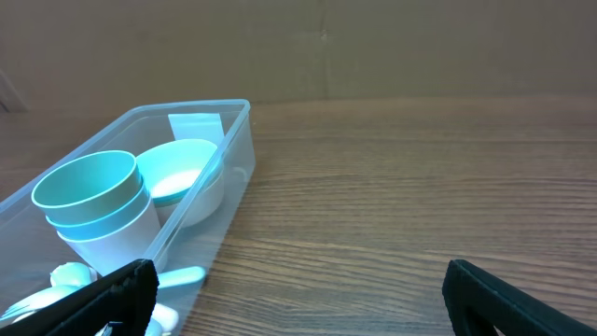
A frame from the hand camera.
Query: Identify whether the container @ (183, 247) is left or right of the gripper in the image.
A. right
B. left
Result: B. left
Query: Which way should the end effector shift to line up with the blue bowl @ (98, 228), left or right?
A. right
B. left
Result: B. left
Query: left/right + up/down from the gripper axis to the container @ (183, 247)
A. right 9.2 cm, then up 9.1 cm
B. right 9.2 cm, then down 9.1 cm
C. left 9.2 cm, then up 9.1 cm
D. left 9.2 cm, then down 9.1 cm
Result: D. left 9.2 cm, then down 9.1 cm
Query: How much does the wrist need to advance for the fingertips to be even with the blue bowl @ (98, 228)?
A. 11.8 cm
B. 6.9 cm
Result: A. 11.8 cm
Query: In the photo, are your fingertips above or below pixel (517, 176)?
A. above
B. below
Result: B. below
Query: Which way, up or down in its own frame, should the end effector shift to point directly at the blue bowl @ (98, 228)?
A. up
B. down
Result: B. down
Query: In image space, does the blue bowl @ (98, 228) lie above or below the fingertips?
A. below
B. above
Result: B. above
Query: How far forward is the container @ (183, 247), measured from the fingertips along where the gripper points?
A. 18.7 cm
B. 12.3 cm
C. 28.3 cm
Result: B. 12.3 cm
